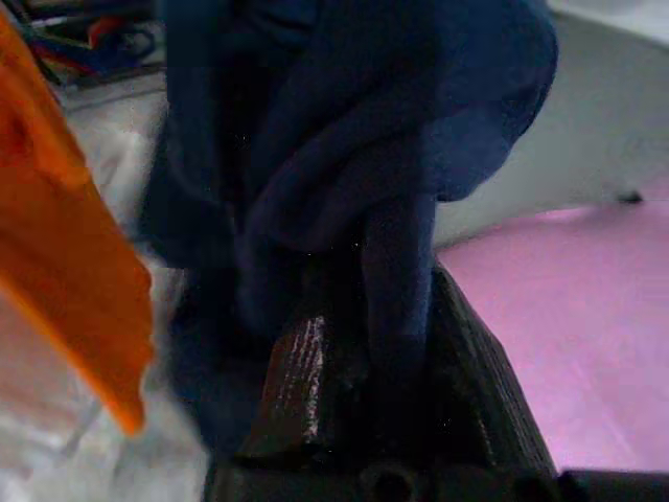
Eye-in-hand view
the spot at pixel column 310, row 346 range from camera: 6.0 centimetres
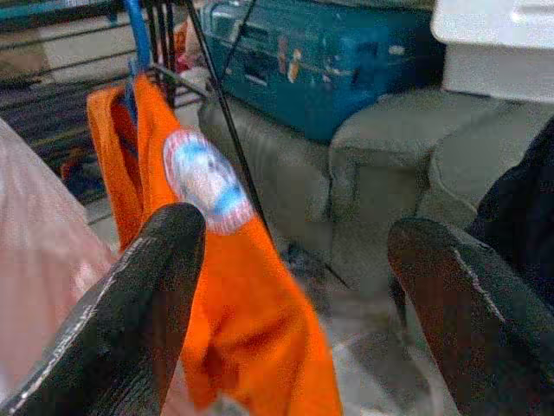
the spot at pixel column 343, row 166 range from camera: 70.8 centimetres
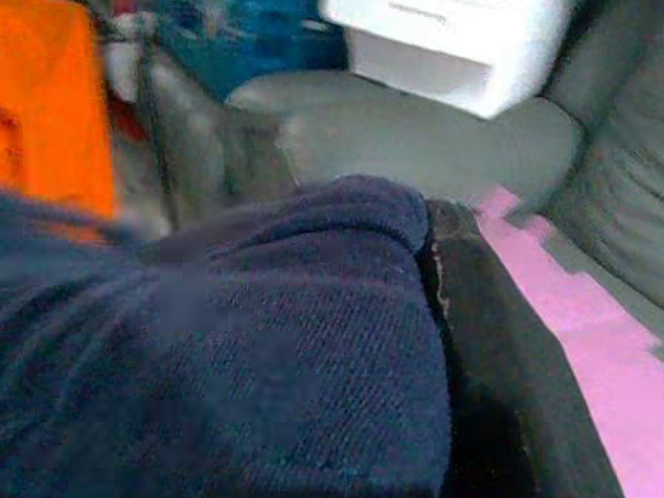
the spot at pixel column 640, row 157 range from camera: 90.2 centimetres
